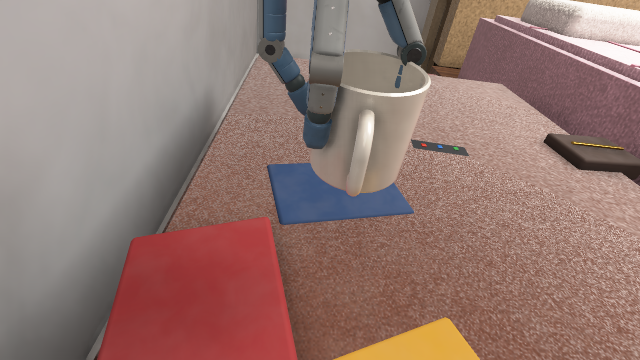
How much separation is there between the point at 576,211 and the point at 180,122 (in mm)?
1064

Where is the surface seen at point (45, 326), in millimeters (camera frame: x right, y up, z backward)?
(-448, -239, -529)

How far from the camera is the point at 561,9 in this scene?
1.323 metres

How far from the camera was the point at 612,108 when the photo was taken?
0.943m

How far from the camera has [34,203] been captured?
482 millimetres

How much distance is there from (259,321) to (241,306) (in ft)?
0.094

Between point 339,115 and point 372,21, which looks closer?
point 339,115

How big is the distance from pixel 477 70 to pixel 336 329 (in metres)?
1.720

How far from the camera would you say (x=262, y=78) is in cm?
101.1

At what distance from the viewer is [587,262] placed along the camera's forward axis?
0.518m

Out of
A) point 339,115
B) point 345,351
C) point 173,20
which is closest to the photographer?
point 339,115

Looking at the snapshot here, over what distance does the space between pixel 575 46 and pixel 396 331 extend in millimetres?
1287

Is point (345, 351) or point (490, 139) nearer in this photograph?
point (345, 351)

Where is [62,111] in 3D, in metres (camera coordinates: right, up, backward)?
(-0.414, 0.110, -0.521)

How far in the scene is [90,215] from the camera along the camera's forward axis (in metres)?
0.620

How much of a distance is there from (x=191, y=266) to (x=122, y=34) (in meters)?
0.547

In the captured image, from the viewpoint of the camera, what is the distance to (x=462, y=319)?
40.5cm

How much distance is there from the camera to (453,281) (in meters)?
0.452

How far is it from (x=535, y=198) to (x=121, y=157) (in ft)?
2.870

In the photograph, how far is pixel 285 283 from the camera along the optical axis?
0.415 meters

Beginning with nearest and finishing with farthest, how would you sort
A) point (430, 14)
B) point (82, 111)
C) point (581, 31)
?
1. point (82, 111)
2. point (581, 31)
3. point (430, 14)

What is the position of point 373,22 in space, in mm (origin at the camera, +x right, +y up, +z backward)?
(395, 1162, -2390)

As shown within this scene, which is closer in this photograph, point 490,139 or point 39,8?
point 39,8
